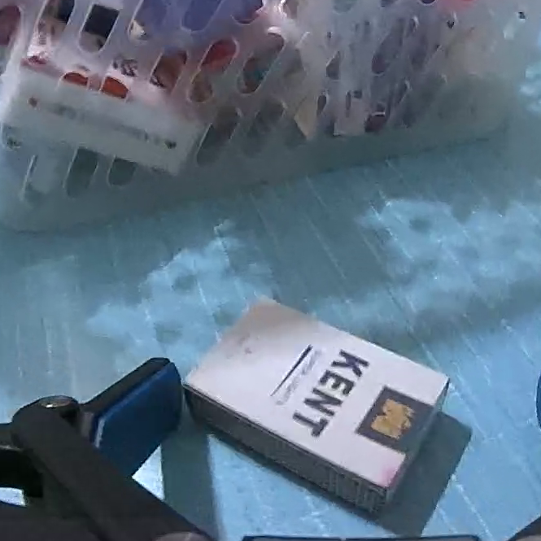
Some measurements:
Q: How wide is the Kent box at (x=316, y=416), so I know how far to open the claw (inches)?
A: 1.5 inches
